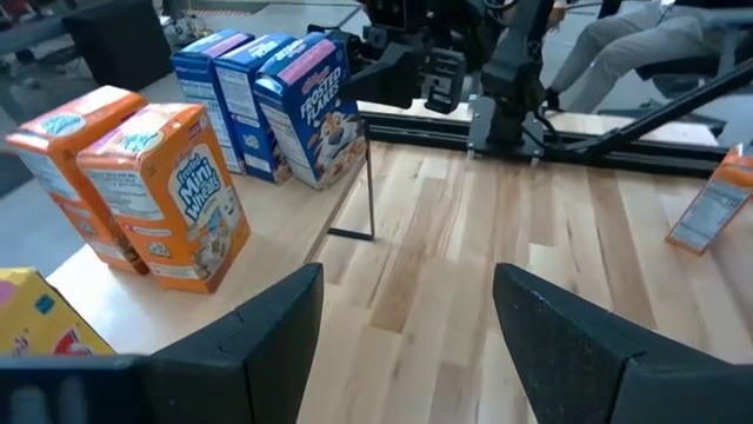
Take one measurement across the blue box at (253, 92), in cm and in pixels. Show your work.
True span ≈ 12.9 cm
Opposite edges: (251, 175), (255, 41)
Span in the image = sqrt((255 - 251)^2 + (175 - 41)^2) = 134 px
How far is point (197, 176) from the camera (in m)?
0.256
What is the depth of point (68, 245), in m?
1.761
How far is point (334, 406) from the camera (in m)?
0.365
